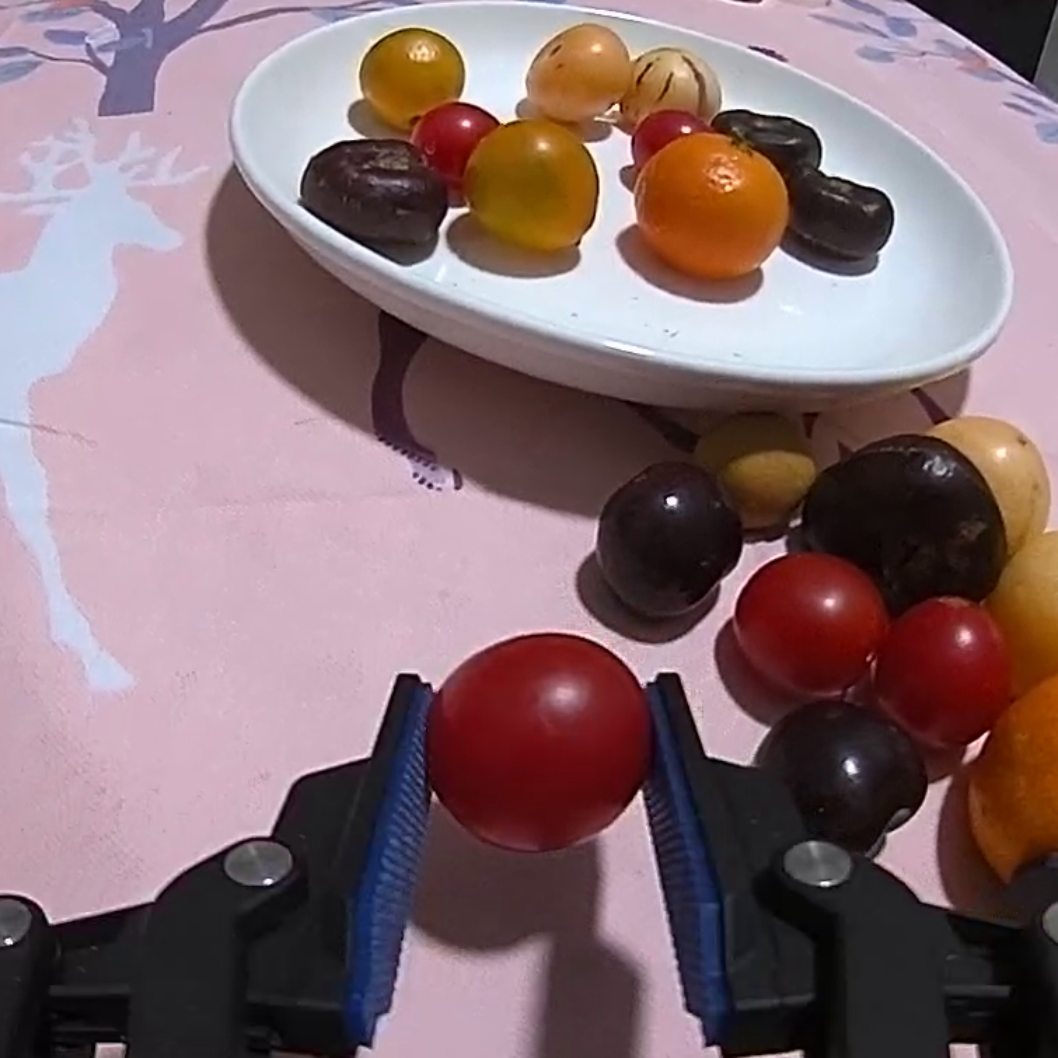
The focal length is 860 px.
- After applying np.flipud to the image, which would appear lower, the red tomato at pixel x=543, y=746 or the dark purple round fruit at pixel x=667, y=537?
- The dark purple round fruit.
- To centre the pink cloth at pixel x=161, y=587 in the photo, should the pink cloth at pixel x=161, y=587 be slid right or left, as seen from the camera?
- Right.
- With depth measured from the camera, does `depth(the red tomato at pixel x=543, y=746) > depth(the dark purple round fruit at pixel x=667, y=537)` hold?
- No.
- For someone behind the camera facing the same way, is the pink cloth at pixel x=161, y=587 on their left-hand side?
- Yes.
